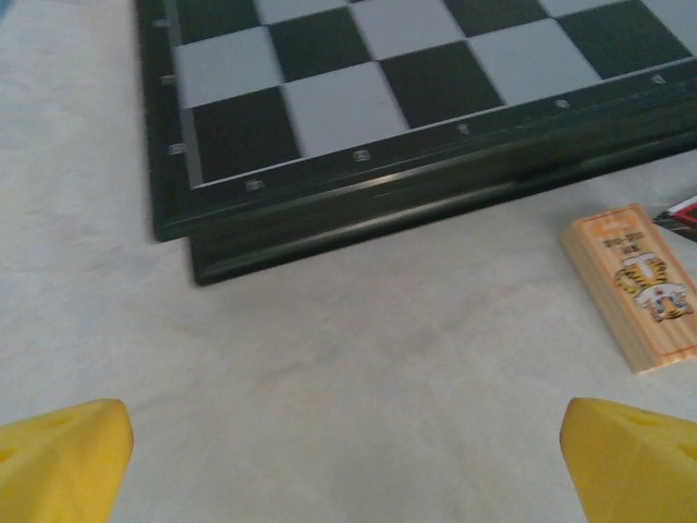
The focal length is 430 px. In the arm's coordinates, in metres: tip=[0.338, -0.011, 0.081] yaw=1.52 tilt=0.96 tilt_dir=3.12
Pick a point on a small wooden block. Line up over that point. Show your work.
Small wooden block: pixel (632, 288)
Going straight down, the gripper lands at: (351, 453)
Gap right in the image ≈ 0.103 m
Gap up in the image ≈ 0.051 m
Image right, in the arm's axes = (cos(yaw), sin(yaw)) = (cos(1.52), sin(1.52)) = (0.051, 0.999)
Image up, in the arm's axes = (-sin(yaw), cos(yaw)) = (-0.999, 0.051)
Move = gap right × image right + gap up × image up = 0.103 × (0.051, 0.999) + 0.051 × (-0.999, 0.051) = (-0.046, 0.105) m
Target = tip + move = (0.338, -0.011) + (-0.046, 0.105) = (0.292, 0.094) m
Distance to move = √((-0.046)² + 0.105²) = 0.115 m
Lined up before the move (within 0.02 m)? 0.115 ≥ 0.02, so no
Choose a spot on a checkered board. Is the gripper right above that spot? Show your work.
Checkered board: pixel (381, 99)
Going straight down, the gripper lands at: (351, 453)
Gap right in the image ≈ 0.015 m
Gap up in the image ≈ 0.122 m
Image right, in the arm's axes = (cos(yaw), sin(yaw)) = (cos(1.52), sin(1.52)) = (0.051, 0.999)
Image up, in the arm's axes = (-sin(yaw), cos(yaw)) = (-0.999, 0.051)
Move = gap right × image right + gap up × image up = 0.015 × (0.051, 0.999) + 0.122 × (-0.999, 0.051) = (-0.121, 0.021) m
Target = tip + move = (0.338, -0.011) + (-0.121, 0.021) = (0.217, 0.010) m
Distance to move = √((-0.121)² + 0.021²) = 0.123 m
Lined up (within 0.02 m)? 0.123 ≥ 0.02, so no
